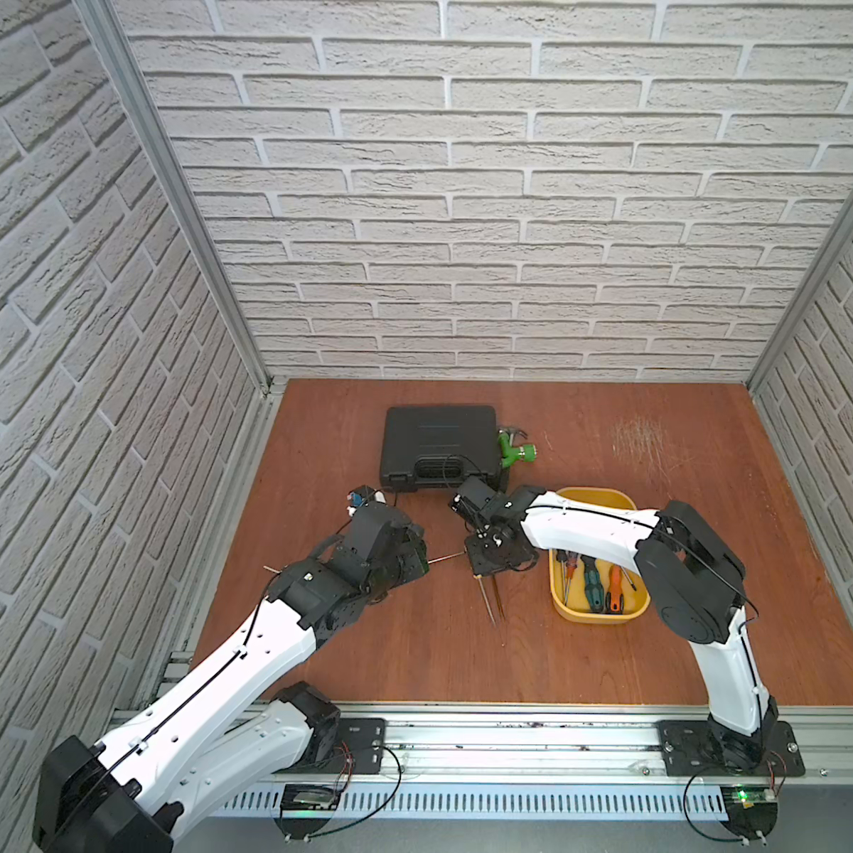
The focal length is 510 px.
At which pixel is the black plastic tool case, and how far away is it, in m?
(427, 448), 1.023 m
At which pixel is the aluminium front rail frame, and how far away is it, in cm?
(513, 763), 74.6 cm
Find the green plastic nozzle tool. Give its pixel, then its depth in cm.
(527, 453), 106.3 cm
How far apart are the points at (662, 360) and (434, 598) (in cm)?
76.1
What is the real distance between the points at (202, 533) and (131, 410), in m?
0.324
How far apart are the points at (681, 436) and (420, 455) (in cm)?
57.9
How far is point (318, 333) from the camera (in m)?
1.167
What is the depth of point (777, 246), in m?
0.999
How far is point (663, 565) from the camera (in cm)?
51.8
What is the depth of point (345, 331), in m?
1.166
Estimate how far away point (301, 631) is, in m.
0.507
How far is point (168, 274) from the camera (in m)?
0.900
